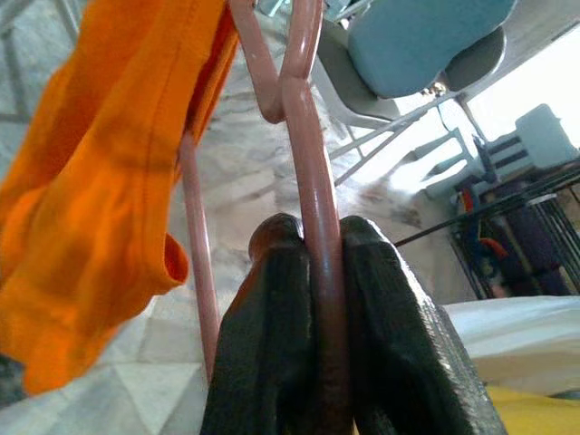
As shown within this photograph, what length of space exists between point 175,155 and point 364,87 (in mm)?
940

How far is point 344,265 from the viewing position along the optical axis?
0.074m

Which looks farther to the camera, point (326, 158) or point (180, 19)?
point (180, 19)

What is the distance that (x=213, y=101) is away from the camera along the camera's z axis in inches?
7.74

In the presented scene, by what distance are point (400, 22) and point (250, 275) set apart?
1090 millimetres

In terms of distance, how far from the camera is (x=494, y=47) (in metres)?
0.959

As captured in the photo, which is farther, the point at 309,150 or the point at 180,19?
the point at 180,19

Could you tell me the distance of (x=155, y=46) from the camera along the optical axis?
0.158m

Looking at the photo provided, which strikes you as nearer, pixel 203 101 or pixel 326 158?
pixel 326 158

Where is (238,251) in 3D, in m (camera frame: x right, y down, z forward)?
(-0.139, 0.106, 1.005)

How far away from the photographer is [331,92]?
0.907 meters

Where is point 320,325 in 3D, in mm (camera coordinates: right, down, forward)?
(6, 21, 69)

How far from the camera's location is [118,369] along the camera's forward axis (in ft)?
2.479

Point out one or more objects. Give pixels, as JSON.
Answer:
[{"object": "hanger", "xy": [317, 236]}]

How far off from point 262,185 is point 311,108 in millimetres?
1082

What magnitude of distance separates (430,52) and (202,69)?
947 mm

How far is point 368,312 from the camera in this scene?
0.062 meters

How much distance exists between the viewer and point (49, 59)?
920 mm
